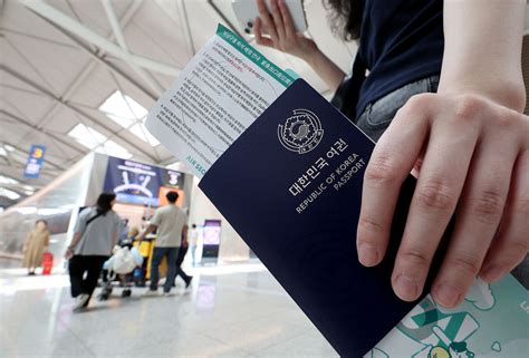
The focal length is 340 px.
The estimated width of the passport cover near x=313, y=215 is 9.3 centimeters.
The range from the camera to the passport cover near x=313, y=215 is 17.8 centimeters.
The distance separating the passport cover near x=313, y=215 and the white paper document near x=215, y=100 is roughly 8.8 centimeters.
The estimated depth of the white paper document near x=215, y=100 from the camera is 20.2 centimeters.
